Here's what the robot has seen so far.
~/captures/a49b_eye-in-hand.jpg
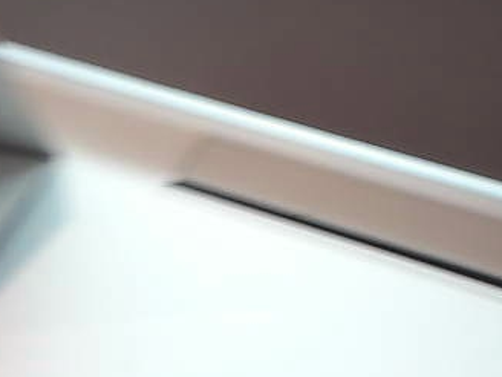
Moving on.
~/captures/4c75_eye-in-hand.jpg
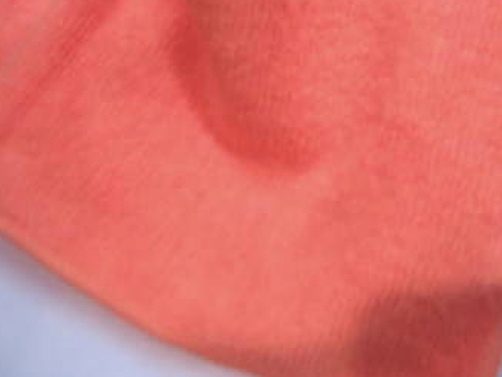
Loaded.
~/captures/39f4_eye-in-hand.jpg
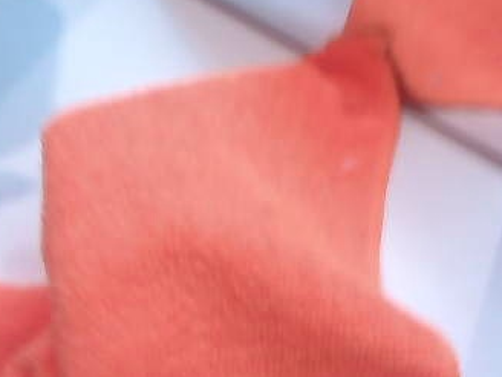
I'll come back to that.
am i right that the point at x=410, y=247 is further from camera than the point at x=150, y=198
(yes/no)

yes

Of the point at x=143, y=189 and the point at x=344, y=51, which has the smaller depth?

the point at x=143, y=189

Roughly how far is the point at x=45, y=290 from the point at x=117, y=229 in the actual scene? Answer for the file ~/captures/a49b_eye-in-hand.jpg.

approx. 85 millimeters

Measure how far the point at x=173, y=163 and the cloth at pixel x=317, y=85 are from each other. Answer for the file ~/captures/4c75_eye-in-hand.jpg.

approx. 46 millimeters

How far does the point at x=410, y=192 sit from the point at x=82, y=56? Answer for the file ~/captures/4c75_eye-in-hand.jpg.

approx. 100 millimeters

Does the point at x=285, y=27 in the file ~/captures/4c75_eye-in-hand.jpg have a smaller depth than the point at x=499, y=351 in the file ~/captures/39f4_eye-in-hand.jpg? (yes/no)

yes

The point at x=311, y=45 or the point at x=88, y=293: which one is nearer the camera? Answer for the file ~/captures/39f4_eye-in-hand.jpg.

the point at x=88, y=293

